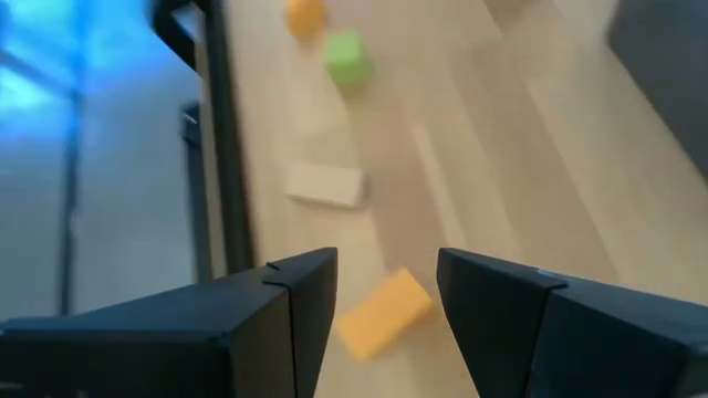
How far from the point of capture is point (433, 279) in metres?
0.256

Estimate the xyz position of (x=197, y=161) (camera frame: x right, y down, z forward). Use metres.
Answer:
(-0.161, -0.041, 0.360)

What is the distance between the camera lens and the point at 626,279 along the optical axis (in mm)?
223

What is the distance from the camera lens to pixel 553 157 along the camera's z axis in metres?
0.259

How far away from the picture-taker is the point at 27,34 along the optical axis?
6.852ft

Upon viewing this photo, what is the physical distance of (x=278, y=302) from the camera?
2.39 inches

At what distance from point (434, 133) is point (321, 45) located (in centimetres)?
15.3

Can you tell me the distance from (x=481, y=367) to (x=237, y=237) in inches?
9.82

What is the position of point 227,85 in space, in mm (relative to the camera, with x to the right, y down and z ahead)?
(-130, -118, 358)

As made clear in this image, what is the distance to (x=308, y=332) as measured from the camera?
3.08 inches

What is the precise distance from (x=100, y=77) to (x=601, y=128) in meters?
2.197

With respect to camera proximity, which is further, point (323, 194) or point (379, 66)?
point (379, 66)

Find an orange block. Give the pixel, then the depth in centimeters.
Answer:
(381, 313), 23.3 centimeters

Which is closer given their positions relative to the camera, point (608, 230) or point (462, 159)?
point (608, 230)

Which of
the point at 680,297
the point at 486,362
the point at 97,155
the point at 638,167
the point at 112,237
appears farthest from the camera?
the point at 97,155

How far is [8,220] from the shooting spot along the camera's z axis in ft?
5.380

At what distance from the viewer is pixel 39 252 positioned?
152.1 centimetres

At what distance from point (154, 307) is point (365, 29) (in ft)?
1.138
